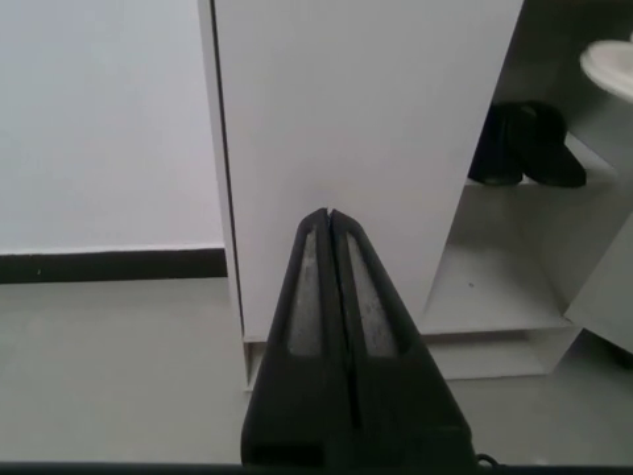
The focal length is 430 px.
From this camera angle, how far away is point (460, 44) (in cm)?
38.2

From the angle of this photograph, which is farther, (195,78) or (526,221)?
(526,221)

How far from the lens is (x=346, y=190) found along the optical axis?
1.515 feet

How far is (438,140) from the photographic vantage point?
44.2cm

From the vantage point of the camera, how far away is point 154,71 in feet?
2.10

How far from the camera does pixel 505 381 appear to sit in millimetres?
781

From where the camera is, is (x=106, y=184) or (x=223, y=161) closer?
(x=223, y=161)

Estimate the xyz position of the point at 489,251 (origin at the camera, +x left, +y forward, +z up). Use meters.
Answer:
(-0.313, 0.796, -0.025)

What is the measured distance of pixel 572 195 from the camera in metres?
0.69

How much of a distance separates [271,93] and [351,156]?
4.11 inches

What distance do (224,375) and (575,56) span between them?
2.519 feet

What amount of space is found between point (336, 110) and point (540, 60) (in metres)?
0.49

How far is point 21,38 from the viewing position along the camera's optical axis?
1.940 feet

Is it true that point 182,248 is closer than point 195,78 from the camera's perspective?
No

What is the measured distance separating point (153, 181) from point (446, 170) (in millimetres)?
520

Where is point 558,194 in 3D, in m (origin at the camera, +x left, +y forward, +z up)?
(-0.394, 0.721, 0.070)

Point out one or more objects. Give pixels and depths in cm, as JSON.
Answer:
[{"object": "floor", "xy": [45, 370], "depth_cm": 73.3}]

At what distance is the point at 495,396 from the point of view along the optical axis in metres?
0.76
